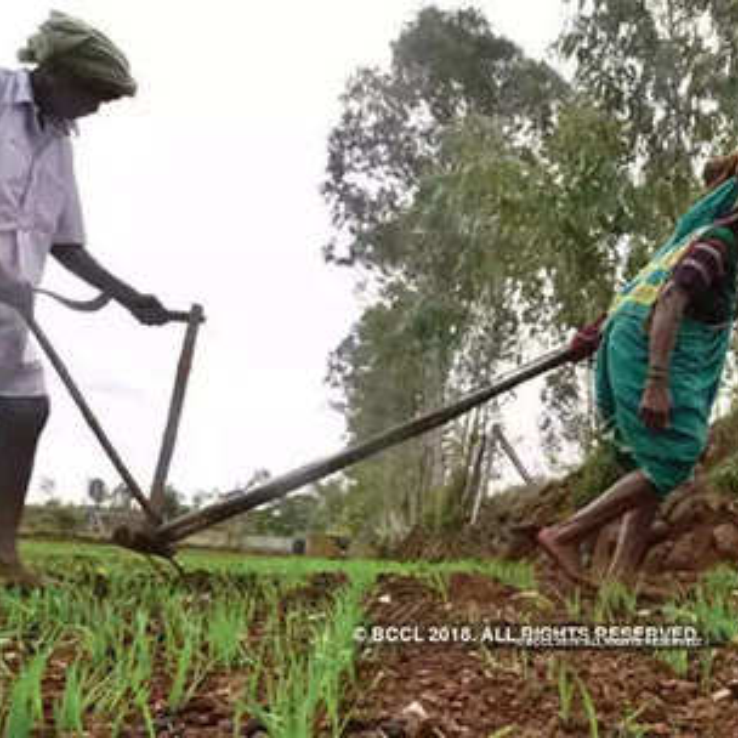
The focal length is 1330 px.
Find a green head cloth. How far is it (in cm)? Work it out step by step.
Pixel: (81, 52)
Edge pixels: (37, 32), (137, 83)
Span in pixels = sqrt((137 - 37)^2 + (83 - 32)^2) = 112 px
Physical span: about 30.1 cm
Distance from the camera = focal length * physical span / span in pixels = 1330 * 30.1 / 112 = 357.4 cm
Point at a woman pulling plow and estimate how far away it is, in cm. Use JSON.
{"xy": [673, 350], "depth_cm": 383.0}
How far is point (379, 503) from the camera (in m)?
3.796
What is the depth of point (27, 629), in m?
3.592
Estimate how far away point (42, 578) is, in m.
3.688
